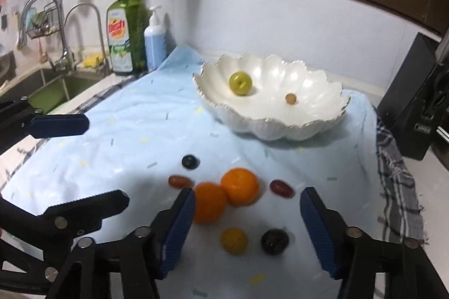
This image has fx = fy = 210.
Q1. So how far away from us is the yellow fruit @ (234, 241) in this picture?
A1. 18.3 centimetres.

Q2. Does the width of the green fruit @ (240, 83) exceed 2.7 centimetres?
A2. Yes.

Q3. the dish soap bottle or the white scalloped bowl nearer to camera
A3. The white scalloped bowl.

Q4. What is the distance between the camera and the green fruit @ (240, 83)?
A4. 41.0 centimetres.

